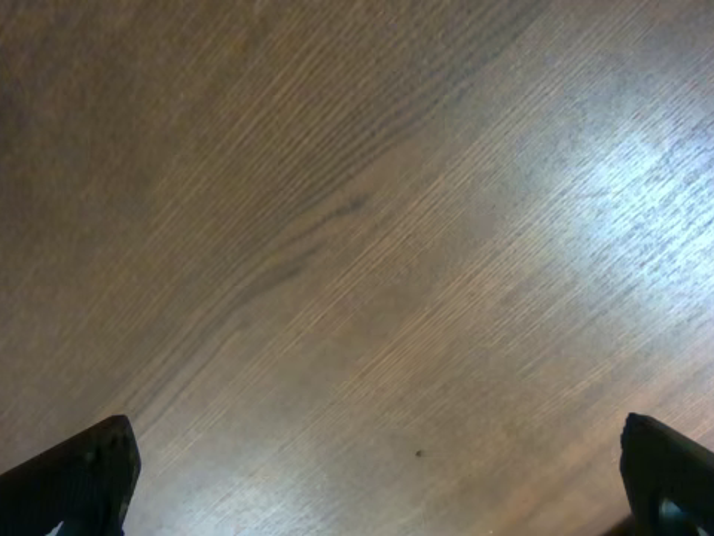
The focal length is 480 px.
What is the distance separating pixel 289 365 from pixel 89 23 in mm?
198

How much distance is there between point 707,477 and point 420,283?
8.05 inches

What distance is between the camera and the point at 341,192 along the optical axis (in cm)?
25.0

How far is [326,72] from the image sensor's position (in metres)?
0.23

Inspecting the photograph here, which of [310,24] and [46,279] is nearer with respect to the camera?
[310,24]

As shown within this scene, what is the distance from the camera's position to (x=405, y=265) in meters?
0.27

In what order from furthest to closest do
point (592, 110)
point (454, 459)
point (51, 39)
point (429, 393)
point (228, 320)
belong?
point (454, 459), point (429, 393), point (228, 320), point (592, 110), point (51, 39)

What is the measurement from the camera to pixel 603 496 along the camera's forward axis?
343 mm

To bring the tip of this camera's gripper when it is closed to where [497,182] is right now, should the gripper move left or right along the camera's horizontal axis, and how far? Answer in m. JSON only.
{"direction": "right", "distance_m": 0.072}

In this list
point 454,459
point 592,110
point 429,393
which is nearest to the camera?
point 592,110

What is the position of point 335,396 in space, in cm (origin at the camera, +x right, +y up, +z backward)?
(-1.3, -7.9, -29.8)

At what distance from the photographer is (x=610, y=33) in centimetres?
22.7

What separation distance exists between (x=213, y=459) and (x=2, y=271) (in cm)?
16.3

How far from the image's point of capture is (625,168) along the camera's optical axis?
0.829 feet

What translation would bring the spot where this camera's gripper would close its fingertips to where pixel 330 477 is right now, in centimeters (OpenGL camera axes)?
(-1.9, -10.5, -22.7)

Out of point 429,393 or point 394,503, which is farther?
point 394,503

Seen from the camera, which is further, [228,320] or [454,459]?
[454,459]

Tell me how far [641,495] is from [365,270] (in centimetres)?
19.3

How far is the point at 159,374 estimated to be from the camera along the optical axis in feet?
0.94

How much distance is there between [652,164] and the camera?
0.25 m

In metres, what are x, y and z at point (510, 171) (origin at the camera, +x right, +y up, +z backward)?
(0.081, 0.050, -0.250)

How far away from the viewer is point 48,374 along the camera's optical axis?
281mm

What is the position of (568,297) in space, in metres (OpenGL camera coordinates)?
(0.125, -0.017, -0.280)

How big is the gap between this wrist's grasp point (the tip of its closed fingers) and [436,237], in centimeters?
17.9

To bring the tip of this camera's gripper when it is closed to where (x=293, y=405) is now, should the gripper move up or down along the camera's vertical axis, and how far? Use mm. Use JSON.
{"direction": "down", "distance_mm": 50}

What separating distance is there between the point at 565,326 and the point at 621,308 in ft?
0.11

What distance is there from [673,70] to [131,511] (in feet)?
1.36
